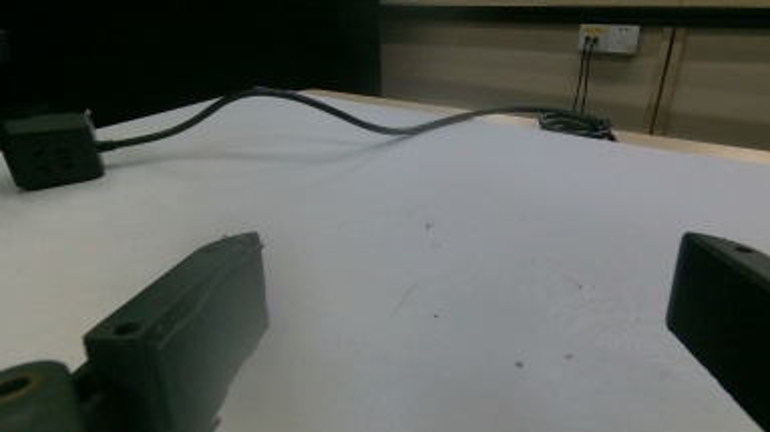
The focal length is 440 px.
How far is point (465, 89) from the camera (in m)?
1.66
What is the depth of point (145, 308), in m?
0.06
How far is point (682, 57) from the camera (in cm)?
127.7
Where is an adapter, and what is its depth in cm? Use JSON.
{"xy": [51, 151], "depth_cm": 34.6}
